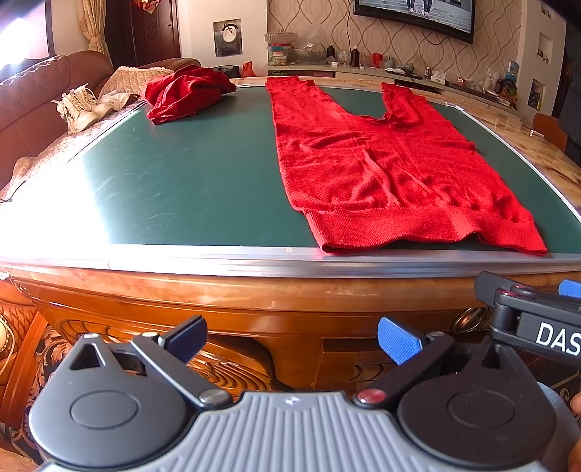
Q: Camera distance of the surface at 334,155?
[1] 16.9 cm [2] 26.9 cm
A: 2
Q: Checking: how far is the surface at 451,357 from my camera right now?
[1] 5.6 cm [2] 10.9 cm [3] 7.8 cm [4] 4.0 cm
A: 3
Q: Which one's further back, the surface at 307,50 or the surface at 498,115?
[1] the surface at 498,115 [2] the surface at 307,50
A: 2
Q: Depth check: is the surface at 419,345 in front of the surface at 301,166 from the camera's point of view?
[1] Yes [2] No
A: 1
